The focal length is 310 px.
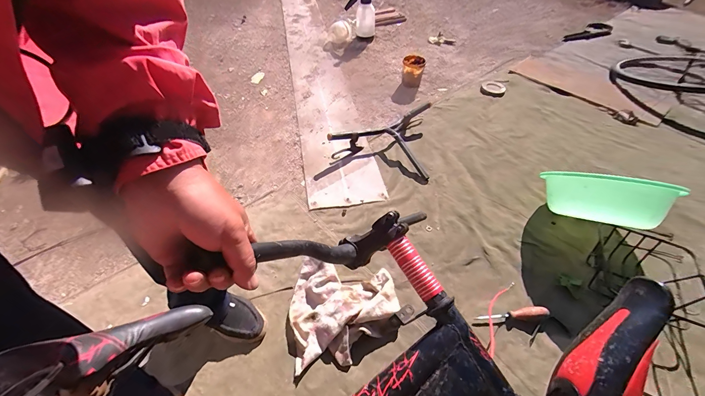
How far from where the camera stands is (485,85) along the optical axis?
1536 mm

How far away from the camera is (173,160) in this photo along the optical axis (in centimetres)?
25.5

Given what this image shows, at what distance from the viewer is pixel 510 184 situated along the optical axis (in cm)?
111.8

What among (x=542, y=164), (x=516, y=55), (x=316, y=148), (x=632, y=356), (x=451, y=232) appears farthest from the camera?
(x=516, y=55)

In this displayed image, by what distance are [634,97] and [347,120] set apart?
48.70 inches

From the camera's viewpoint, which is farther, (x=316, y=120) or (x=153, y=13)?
(x=316, y=120)

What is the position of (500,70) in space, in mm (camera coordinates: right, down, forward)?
(790, -682, 1636)

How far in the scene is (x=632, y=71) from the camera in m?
1.344

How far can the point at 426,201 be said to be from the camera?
111.0cm

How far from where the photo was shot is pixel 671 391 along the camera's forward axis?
0.696 m

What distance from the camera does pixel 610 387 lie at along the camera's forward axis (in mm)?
320

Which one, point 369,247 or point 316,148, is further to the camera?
point 316,148

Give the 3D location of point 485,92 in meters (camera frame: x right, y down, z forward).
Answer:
(0.664, -0.528, 1.531)

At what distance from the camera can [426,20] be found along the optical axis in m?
2.253

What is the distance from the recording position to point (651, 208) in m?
0.759

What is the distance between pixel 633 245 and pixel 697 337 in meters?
0.255

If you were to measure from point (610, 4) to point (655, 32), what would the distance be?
0.888 meters

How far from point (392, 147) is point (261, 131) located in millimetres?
621

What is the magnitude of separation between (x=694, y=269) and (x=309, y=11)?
2.605 meters

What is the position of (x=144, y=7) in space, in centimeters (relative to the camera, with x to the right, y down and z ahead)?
(-17.6, -16.1, 25.9)

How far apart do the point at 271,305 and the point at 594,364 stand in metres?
0.735

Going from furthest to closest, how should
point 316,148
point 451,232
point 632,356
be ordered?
point 316,148 → point 451,232 → point 632,356
